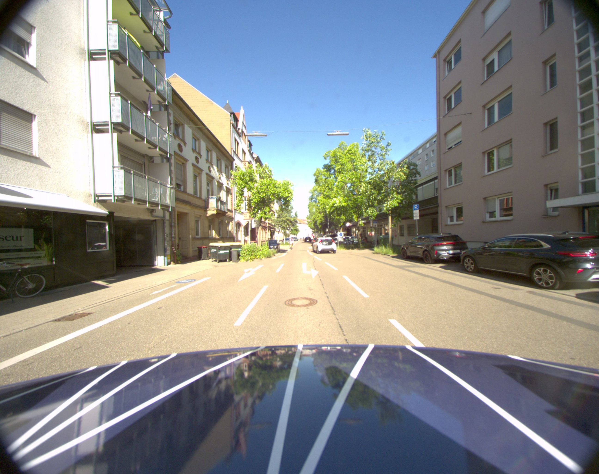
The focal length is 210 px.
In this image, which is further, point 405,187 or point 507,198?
point 405,187

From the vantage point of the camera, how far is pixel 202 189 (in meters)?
17.5

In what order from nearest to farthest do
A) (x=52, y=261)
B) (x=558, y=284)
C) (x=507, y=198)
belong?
(x=558, y=284) < (x=52, y=261) < (x=507, y=198)

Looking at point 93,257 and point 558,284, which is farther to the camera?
point 93,257

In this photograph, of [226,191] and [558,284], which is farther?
[226,191]

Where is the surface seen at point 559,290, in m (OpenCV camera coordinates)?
(6.67, 1.31, 5.41)

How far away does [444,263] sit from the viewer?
455 inches

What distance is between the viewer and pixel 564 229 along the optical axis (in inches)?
345

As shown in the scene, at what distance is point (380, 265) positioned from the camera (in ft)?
39.1

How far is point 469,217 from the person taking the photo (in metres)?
13.8

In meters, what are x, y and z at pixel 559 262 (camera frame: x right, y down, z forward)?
(6.66, 0.59, 5.42)

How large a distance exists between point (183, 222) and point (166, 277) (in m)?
6.31

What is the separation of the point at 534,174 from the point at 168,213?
1822 cm

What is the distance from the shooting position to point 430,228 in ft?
84.3

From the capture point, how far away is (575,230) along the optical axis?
8424 mm

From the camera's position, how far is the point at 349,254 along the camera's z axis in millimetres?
18481

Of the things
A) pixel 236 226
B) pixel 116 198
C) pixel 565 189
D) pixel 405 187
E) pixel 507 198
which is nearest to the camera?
pixel 116 198

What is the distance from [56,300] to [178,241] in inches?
351

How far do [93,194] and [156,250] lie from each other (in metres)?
4.85

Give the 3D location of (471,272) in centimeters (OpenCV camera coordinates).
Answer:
(681, 131, 839)

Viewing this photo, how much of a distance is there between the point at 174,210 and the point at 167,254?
2.85m

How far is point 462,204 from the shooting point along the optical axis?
14605 millimetres

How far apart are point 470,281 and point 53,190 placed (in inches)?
575
